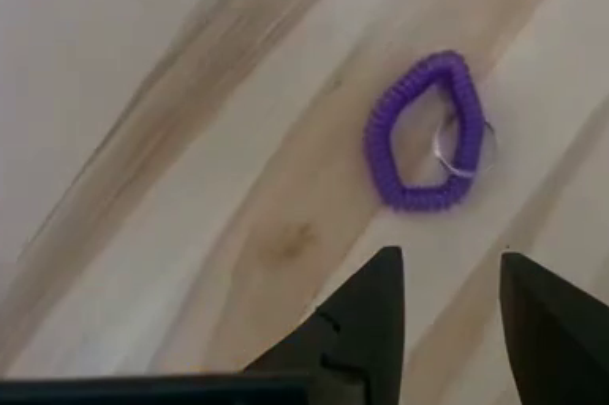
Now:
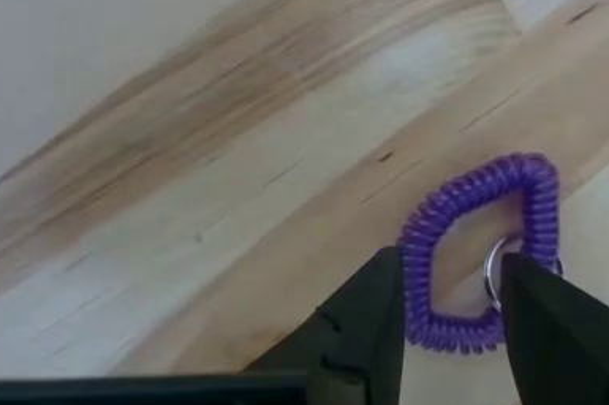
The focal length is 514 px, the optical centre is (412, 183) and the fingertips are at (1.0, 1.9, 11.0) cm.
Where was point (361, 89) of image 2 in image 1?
[305, 38]
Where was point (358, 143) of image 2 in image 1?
[315, 77]
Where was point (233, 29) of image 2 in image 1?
[204, 21]
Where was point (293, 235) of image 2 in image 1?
[289, 156]
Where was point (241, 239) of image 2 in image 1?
[254, 168]
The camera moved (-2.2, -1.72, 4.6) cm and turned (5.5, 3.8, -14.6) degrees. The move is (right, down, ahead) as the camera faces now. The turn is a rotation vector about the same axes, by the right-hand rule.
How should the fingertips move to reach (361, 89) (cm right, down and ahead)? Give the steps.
In image 1: (305, 38)
Lens distortion: small
Without the rotation = (305, 38) rotated by (-5.5, -3.8, 14.6) degrees = (306, 62)
Parallax in x = 306 - 361 = -55 px
Pixels from centre = 306 - 412 = -106 px
Depth = (focal length * move right - pixels from centre * move ahead) / parallax = (514 * (-2.2) - (-106) * 4.6) / (-55) = (-1130.8 - (-487.6)) / (-55) = -643.2 / (-55) = 11.7 cm
Right of the camera = (x - centre x) * depth / focal length = (361 - 412) * 11.7 / 514 = -1.2 cm
Down from the camera = (y - centre y) * depth / focal length = (89 - 183) * 11.7 / 514 = -2.1 cm
Offset = (right, down, depth) - fingertips = (-1.2, -2.1, 11.7) - (1.0, 1.9, 11.0) = (-2.2, -4.0, 0.7) cm
Is that point where the fingertips would close? no
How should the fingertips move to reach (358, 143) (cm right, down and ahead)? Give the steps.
In image 1: (315, 77)
Lens distortion: small
Without the rotation = (315, 77) rotated by (-5.5, -3.8, 14.6) degrees = (305, 101)
Parallax in x = 305 - 358 = -53 px
Pixels from centre = 305 - 412 = -107 px
Depth = (focal length * move right - pixels from centre * move ahead) / parallax = (514 * (-2.2) - (-107) * 4.6) / (-53) = (-1130.8 - (-492.2)) / (-53) = -638.6 / (-53) = 12.0 cm
Right of the camera = (x - centre x) * depth / focal length = (358 - 412) * 12.0 / 514 = -1.3 cm
Down from the camera = (y - centre y) * depth / focal length = (143 - 183) * 12.0 / 514 = -0.9 cm
Offset = (right, down, depth) - fingertips = (-1.3, -0.9, 12.0) - (1.0, 1.9, 11.0) = (-2.3, -2.8, 1.0) cm
Is that point where the fingertips would close? no
